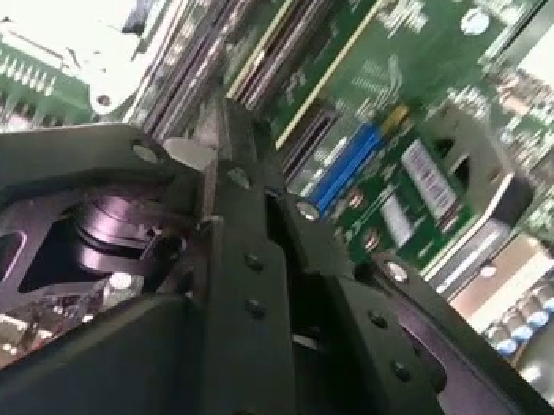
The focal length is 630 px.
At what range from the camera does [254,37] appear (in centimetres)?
19.9

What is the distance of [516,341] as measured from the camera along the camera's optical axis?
11.11 inches

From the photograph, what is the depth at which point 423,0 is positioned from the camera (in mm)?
201

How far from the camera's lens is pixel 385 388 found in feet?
0.277

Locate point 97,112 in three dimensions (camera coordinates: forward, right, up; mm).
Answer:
(211, -63, 33)

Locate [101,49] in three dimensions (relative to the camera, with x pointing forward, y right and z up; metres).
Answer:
(0.193, -0.056, 0.051)

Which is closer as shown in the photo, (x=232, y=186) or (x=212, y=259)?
(x=212, y=259)

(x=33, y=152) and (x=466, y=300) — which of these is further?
(x=466, y=300)

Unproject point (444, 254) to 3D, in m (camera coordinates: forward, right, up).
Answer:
(0.170, 0.043, -0.012)

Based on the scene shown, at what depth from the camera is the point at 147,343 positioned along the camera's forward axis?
7.8 cm

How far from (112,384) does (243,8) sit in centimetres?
15.0

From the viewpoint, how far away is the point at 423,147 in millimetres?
192

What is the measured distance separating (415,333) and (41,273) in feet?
0.220

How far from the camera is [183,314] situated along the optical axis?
0.086 meters

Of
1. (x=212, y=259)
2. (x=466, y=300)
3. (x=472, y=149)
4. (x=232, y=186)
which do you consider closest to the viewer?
(x=212, y=259)

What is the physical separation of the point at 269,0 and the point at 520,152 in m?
0.108

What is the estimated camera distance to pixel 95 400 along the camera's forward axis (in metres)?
0.067

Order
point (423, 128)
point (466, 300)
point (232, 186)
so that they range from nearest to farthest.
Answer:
1. point (232, 186)
2. point (423, 128)
3. point (466, 300)

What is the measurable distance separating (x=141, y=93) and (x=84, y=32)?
2.9cm

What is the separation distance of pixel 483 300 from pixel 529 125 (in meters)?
0.071

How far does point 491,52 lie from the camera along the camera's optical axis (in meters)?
0.213

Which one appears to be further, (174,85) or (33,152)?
(174,85)

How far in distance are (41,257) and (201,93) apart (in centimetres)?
11.8
